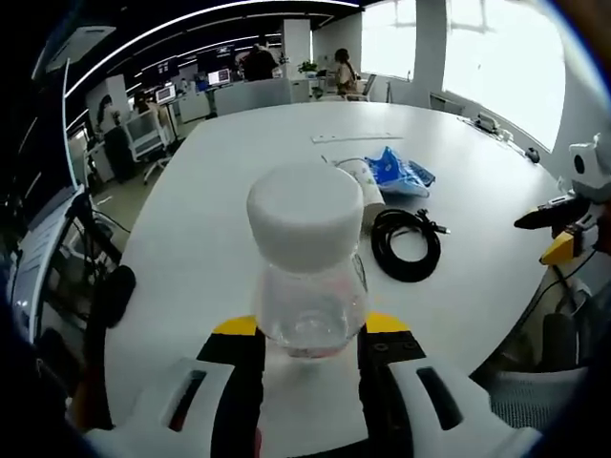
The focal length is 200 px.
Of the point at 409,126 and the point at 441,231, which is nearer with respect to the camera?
the point at 441,231

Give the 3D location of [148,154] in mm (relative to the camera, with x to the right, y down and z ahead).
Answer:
(-1986, -892, 1739)

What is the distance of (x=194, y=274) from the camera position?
22.8 cm

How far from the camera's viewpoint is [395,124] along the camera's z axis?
2.178 ft

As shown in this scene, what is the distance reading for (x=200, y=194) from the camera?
1.163 feet

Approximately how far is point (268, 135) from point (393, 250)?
0.50m

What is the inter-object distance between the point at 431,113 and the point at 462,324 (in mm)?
1316

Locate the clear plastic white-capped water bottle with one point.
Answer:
(307, 262)

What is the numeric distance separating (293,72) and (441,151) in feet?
18.30

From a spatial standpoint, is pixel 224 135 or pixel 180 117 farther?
pixel 180 117

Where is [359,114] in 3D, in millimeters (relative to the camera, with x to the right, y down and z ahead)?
(206, -483, 748)

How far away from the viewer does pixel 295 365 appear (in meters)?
0.16

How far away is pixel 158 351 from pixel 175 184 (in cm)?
37.5

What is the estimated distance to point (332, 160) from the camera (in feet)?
1.39

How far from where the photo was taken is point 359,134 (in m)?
0.56

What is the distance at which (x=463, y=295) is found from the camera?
0.631ft

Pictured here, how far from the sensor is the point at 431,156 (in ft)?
1.54

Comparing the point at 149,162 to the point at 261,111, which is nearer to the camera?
the point at 261,111
